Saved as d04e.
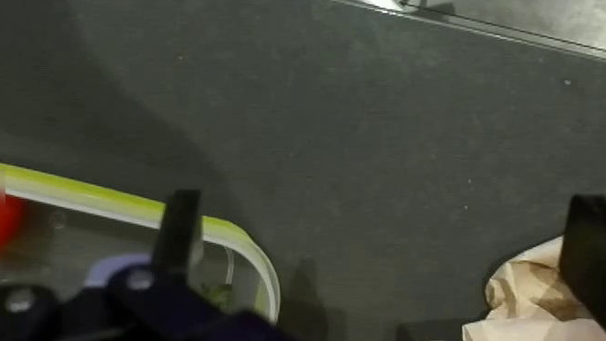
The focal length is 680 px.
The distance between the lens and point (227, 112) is 0.354 meters.
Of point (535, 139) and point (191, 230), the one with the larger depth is point (535, 139).
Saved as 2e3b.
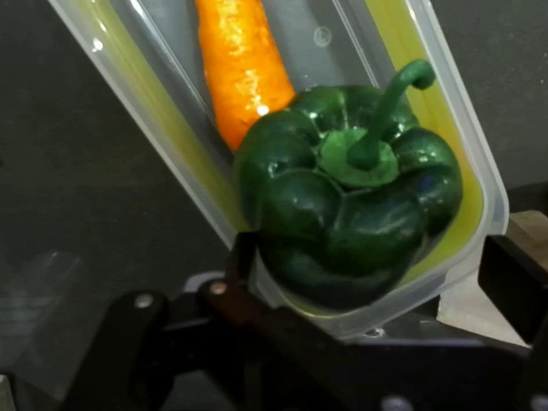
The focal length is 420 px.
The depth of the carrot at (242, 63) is 0.178 meters.
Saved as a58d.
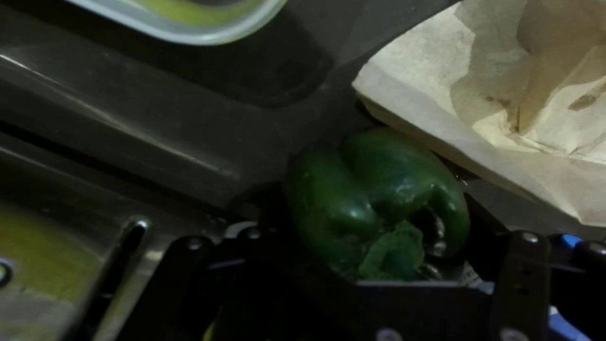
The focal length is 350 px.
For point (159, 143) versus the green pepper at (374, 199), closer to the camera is the green pepper at (374, 199).
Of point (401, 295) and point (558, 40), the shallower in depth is point (401, 295).
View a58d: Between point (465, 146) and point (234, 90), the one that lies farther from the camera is point (234, 90).
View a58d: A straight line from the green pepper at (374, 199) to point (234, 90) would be 0.097 meters long.
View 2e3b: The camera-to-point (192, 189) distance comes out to 0.238 meters.
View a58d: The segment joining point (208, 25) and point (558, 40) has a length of 0.140 meters.
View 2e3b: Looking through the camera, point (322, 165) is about 0.145 meters away.
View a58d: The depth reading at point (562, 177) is 0.168 meters.
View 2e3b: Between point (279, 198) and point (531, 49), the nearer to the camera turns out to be point (279, 198).
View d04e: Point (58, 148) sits 0.354 meters from the camera.
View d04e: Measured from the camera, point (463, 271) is 0.369 meters away.
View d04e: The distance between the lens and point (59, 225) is 0.359 meters.
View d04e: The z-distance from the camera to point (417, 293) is 0.370 meters.
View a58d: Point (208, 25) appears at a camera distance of 0.108 meters.
